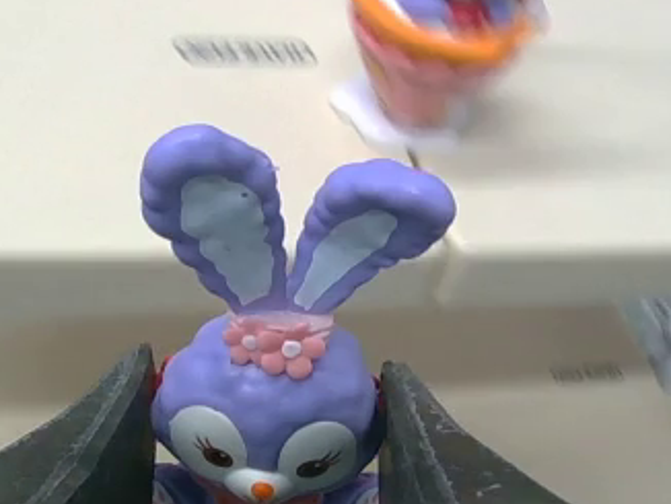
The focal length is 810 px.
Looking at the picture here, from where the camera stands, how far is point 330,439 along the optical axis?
3.96 inches

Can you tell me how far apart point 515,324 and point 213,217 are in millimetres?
388

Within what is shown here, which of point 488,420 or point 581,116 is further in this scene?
point 488,420

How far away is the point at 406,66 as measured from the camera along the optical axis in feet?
0.66

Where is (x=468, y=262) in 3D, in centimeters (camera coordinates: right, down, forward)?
(3.5, 0.3, 21.2)

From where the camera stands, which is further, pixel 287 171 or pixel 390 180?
pixel 287 171

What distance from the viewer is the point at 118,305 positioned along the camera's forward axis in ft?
0.63

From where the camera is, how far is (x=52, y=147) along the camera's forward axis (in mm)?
205

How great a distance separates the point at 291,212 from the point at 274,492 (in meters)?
0.10

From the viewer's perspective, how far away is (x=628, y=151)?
25.5cm

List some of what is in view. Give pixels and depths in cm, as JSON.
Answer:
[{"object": "purple-blue bunny", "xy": [266, 422], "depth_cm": 11.5}]

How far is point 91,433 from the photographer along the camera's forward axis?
0.10 m

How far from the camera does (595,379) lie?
458mm

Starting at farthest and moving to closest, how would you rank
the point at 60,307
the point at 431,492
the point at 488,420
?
1. the point at 488,420
2. the point at 60,307
3. the point at 431,492

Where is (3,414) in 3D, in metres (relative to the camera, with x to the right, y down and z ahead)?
(-0.155, 0.076, 0.367)

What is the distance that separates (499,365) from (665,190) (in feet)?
0.73

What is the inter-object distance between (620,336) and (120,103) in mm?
360

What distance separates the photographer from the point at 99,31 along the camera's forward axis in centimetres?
24.5
